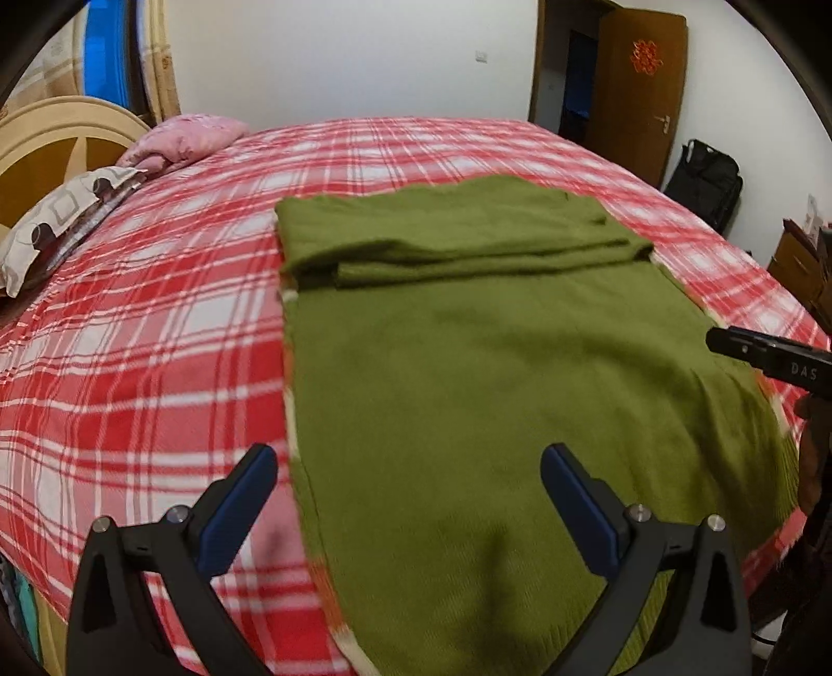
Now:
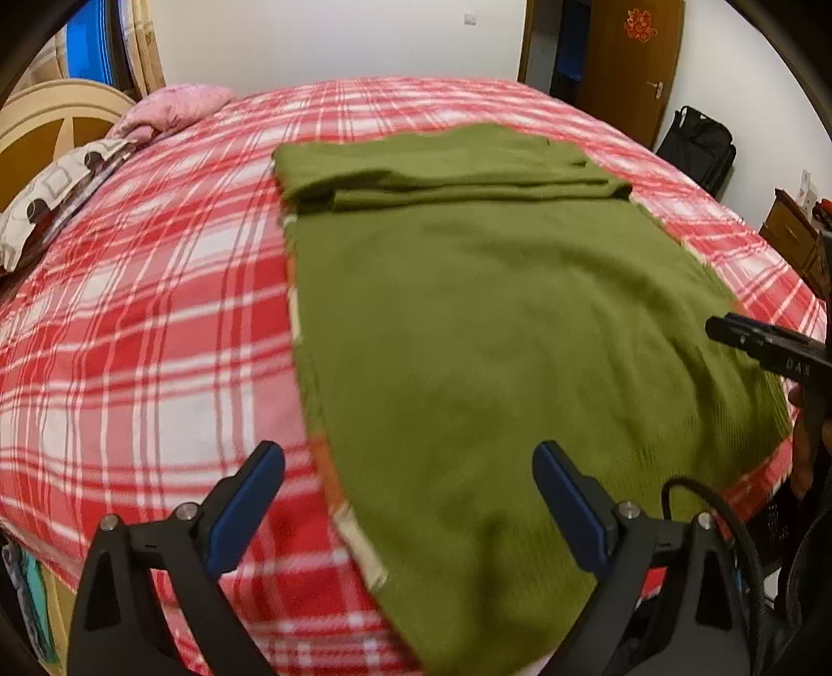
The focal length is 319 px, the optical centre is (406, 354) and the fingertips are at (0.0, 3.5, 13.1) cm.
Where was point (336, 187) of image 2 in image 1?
[340, 259]
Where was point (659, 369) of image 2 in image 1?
[678, 467]
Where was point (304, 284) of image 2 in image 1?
[302, 384]
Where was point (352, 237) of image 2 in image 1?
[355, 322]
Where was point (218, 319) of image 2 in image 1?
[211, 411]
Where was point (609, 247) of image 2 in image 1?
[634, 329]
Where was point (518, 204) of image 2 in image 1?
[537, 278]
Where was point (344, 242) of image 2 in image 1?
[346, 327]
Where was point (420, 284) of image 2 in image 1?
[428, 387]
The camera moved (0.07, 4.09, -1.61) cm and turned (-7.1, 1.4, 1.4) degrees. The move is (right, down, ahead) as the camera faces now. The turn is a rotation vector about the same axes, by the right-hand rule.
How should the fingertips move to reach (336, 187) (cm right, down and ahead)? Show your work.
Same point in image 1: (340, 259)
Lens distortion: too large to triangulate
Estimated depth: about 23.4 cm
Right of the camera: about -5.8 cm
Down from the camera: about -13.9 cm
Offset = (right, down, depth) - fingertips = (-5.8, -13.9, 23.4) - (0.0, 3.5, 13.1) = (-5.8, -17.4, 10.3) cm
Between the fingers? no
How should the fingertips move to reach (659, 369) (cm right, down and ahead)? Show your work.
Same point in image 1: (678, 467)
Lens distortion: too large to triangulate
Estimated depth: about 16.9 cm
Right of the camera: about 17.5 cm
Down from the camera: about 1.0 cm
Offset = (right, down, depth) - fingertips = (17.5, 1.0, 16.9) - (0.0, 3.5, 13.1) = (17.5, -2.5, 3.8) cm
Between the fingers? no
